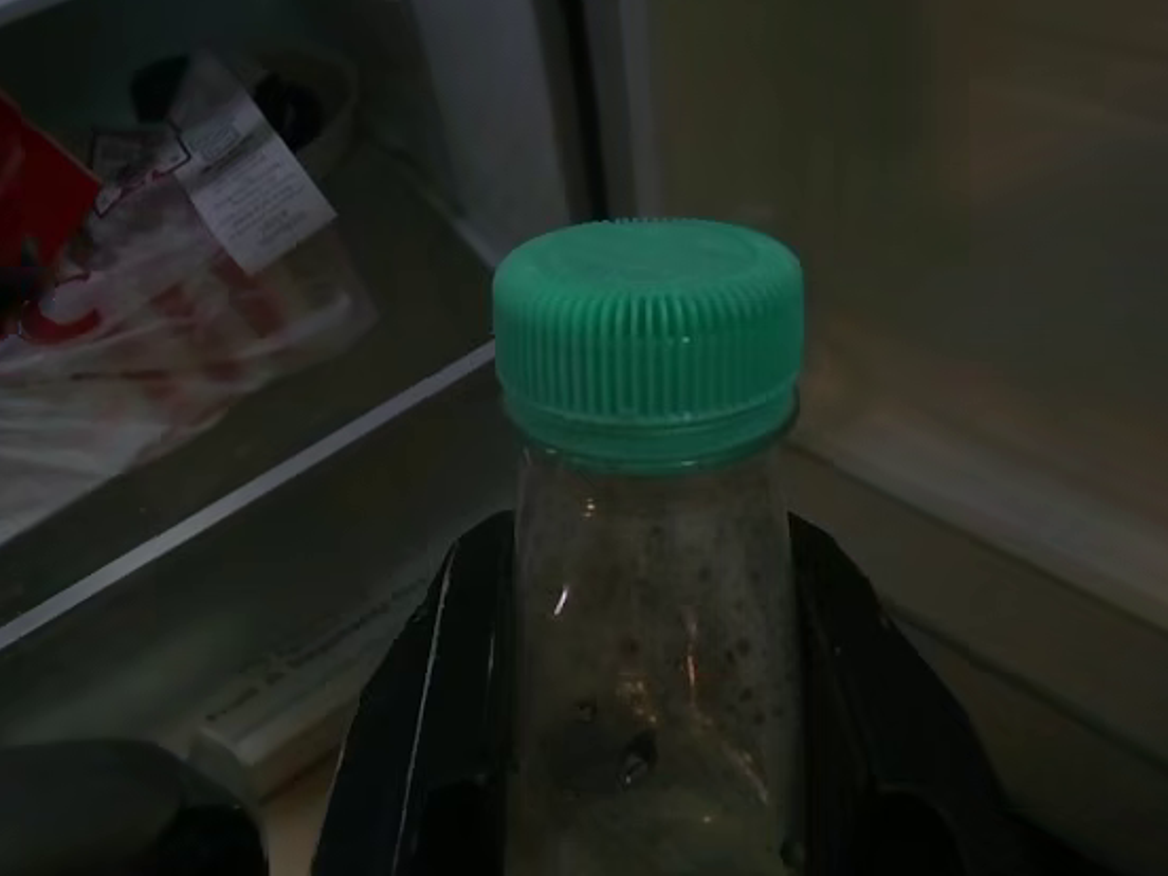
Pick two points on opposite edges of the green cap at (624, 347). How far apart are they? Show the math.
Actual size ≈ 2.7 cm
Endpoints: (498, 347), (800, 347)
Size in the image = 800 - 498 = 302 px
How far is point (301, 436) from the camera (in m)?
0.526
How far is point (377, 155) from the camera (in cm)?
64.5
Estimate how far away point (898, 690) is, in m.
0.074
